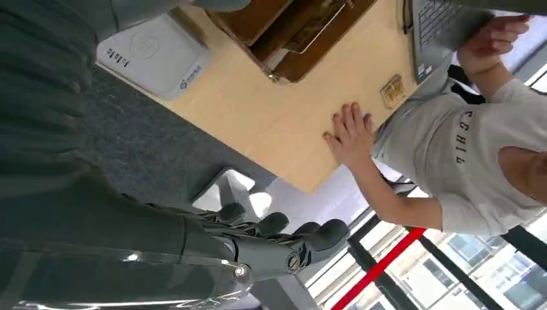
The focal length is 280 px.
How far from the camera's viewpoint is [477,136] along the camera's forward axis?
2.511 ft

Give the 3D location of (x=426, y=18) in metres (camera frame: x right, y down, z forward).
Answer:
(0.295, -0.269, 0.536)

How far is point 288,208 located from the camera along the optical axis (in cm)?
239.3

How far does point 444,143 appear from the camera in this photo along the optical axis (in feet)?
2.767

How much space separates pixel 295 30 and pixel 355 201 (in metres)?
3.025

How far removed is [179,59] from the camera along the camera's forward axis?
0.333 metres

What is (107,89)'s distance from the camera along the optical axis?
1059 mm

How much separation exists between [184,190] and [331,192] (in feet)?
4.853

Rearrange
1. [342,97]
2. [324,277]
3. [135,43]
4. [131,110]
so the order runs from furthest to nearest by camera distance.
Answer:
1. [324,277]
2. [131,110]
3. [342,97]
4. [135,43]

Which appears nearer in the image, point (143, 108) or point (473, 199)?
point (473, 199)

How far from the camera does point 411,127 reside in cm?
96.5

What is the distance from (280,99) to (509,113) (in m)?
0.659

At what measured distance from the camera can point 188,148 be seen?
4.712 feet

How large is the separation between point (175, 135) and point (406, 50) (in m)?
1.081

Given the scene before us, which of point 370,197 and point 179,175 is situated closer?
point 370,197

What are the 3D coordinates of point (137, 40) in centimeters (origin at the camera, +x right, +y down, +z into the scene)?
(-14.5, -12.4, 29.4)

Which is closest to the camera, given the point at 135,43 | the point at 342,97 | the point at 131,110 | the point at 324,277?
the point at 135,43

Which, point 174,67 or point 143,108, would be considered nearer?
point 174,67

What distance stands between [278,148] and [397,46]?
32.1 centimetres

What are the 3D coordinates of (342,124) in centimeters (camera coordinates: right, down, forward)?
(15.0, -7.1, 61.6)

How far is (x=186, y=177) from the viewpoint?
1557 millimetres

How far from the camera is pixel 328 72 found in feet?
1.684

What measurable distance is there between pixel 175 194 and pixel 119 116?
584 mm
